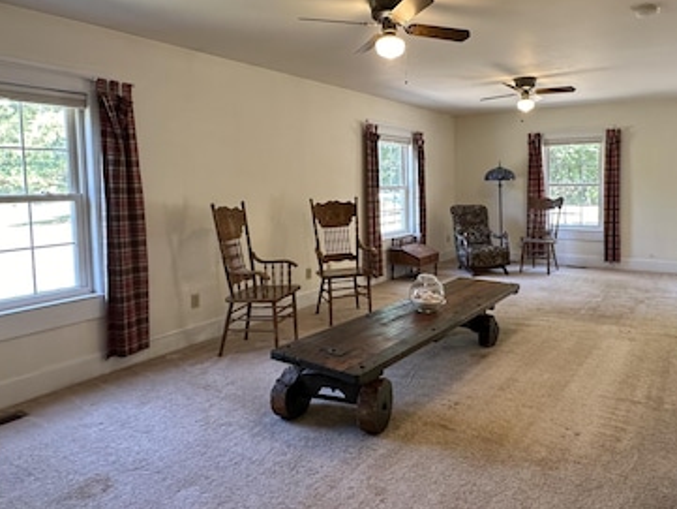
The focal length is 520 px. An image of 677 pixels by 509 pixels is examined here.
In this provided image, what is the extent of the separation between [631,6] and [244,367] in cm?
341

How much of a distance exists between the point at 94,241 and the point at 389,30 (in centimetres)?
244

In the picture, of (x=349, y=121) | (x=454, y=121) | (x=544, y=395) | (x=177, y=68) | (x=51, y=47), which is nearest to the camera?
(x=544, y=395)

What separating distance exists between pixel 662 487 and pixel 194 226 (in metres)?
3.60

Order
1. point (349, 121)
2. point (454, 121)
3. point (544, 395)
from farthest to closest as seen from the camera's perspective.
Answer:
point (454, 121), point (349, 121), point (544, 395)

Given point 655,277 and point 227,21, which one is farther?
point 655,277

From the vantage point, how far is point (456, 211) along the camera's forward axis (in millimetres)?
6927

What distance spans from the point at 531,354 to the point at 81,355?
3007mm

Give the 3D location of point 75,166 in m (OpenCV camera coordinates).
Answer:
(-1.68, -0.61, 3.77)

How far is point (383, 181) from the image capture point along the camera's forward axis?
655 cm

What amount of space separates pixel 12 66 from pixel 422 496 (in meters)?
3.28

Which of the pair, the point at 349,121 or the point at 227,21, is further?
the point at 349,121

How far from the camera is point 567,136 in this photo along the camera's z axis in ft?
21.8

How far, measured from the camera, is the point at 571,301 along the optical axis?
496 cm

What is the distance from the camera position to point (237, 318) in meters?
4.48

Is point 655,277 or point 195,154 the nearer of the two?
point 195,154

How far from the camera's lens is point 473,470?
226 centimetres

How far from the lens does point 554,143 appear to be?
6834mm

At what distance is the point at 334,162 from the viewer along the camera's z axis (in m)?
5.62

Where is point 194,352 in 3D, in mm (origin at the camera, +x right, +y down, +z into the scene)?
(-1013, 699, 4200)

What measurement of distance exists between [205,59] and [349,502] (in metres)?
3.51

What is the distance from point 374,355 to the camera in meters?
2.68

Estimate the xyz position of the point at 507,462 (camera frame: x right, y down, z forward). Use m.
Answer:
(0.77, 0.92, 2.29)
